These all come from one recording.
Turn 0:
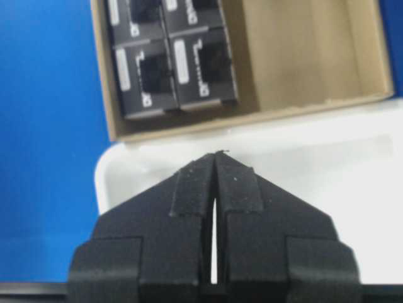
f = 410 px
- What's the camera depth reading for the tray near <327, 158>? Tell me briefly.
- The tray near <327, 158> sits about 37.2 cm away.
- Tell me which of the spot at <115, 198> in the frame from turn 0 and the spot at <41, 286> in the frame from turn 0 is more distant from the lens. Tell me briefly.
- It's the spot at <115, 198> in the frame from turn 0.
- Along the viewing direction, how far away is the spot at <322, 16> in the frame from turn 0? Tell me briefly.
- The camera is 37.4 cm from the spot at <322, 16> in the frame from turn 0.
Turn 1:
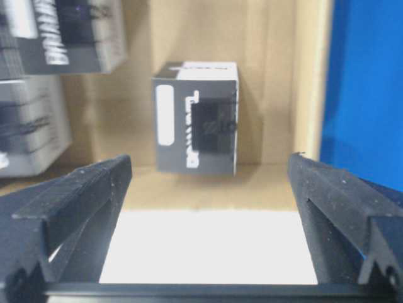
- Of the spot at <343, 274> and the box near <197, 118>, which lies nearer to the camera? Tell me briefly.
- The spot at <343, 274> sits closer.
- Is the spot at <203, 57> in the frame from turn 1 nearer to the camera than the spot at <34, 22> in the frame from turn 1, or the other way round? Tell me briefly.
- The spot at <34, 22> in the frame from turn 1, it seems.
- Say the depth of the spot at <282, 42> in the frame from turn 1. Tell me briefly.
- 27.8 cm or so.
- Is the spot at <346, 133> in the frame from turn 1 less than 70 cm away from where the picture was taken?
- Yes
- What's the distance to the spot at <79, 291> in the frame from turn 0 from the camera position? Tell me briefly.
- About 7.9 cm from the camera.
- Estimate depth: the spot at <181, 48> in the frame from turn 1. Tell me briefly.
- About 28.4 cm from the camera.
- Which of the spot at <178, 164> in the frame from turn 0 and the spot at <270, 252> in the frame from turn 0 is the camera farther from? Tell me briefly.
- The spot at <178, 164> in the frame from turn 0 sits farther back.
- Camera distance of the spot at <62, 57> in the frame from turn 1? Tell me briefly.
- Maybe 23.9 cm.
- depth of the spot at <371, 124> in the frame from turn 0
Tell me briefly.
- Its depth is about 35.0 cm.
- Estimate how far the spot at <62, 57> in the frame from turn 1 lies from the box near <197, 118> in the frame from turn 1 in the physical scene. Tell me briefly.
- They're about 8.6 cm apart.
